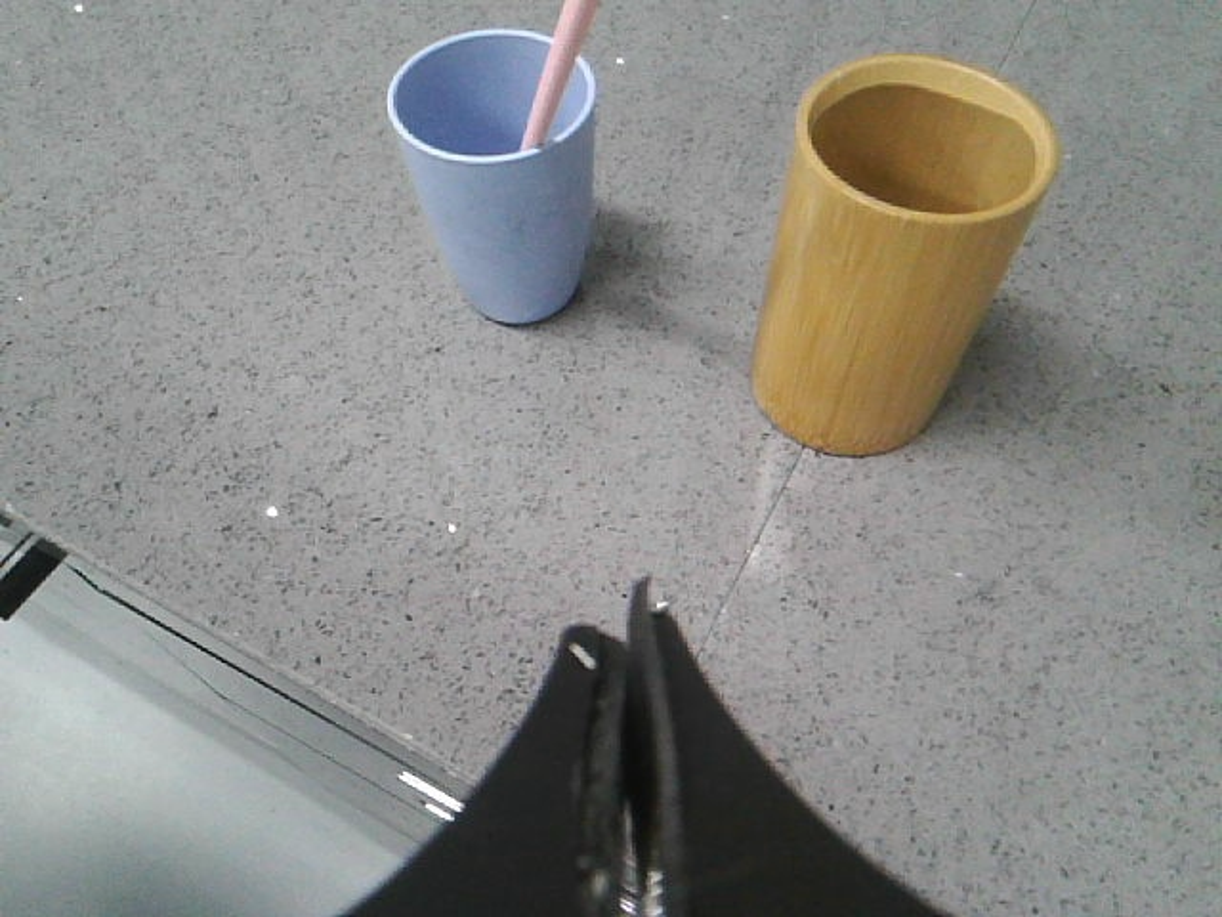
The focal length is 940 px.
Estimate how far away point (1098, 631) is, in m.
0.34
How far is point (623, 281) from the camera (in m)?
0.44
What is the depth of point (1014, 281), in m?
0.44
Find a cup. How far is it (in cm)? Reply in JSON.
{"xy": [510, 211], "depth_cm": 35.5}
